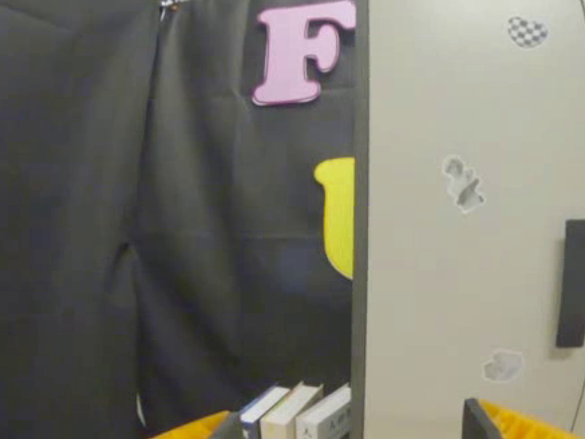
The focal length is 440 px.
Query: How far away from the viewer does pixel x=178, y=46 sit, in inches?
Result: 47.1 inches
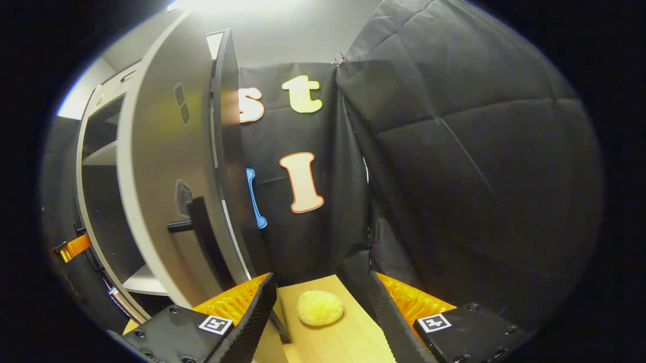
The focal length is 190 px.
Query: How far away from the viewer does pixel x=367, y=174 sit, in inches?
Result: 34.0 inches
